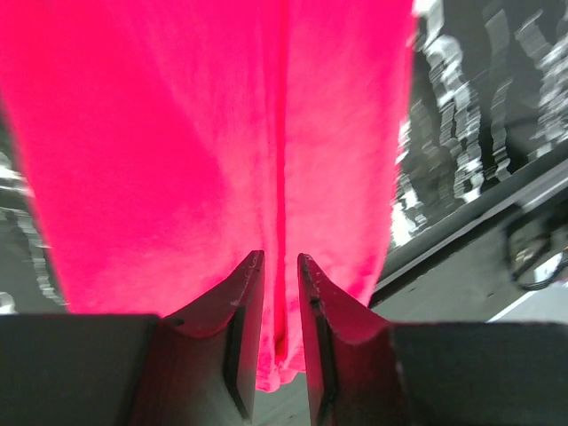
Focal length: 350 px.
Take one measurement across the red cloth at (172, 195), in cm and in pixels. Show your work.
Real span ≈ 23.7 cm
Endpoints: (35, 195), (391, 195)
Span in the image = 391 - 35 = 356 px
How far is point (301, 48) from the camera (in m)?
0.20
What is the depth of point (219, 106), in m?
0.20
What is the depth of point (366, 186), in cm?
26.1
